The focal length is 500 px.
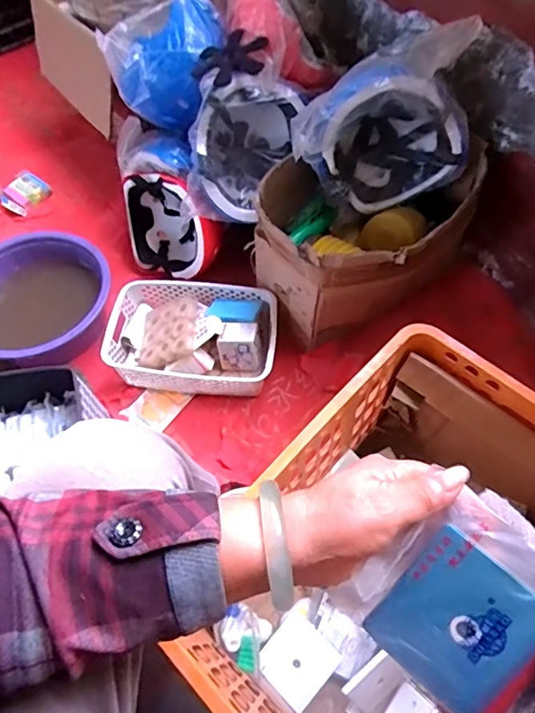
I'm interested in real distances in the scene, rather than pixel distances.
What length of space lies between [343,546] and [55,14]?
4.117ft

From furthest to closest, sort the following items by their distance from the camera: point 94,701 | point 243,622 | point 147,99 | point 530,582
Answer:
point 147,99 > point 243,622 > point 94,701 > point 530,582

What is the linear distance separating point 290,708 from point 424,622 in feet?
1.559

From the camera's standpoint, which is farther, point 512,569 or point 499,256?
point 499,256

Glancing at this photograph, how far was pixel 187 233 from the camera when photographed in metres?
1.075

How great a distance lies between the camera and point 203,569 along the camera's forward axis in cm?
27.9

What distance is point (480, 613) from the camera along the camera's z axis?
0.945 ft

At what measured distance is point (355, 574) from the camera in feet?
1.014

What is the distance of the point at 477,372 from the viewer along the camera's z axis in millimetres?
607

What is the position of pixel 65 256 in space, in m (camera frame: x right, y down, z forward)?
(-0.424, -0.209, 1.044)

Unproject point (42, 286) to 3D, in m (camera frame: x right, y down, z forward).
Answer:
(-0.477, -0.148, 1.055)

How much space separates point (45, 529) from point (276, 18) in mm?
797

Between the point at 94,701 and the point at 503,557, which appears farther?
the point at 94,701

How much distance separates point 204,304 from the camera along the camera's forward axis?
0.946 meters

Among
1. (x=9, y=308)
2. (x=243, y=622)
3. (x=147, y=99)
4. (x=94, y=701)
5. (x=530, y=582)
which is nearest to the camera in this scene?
(x=530, y=582)

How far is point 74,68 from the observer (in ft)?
3.684

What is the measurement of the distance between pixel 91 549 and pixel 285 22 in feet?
2.626

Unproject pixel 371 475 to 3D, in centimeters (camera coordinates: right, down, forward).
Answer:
(6.2, 7.1, 29.6)

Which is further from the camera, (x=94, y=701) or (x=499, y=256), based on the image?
(x=499, y=256)

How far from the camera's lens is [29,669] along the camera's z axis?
0.278 meters

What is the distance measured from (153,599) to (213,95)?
2.501ft

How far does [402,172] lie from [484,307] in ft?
1.087

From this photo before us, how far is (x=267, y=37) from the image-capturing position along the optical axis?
780 millimetres
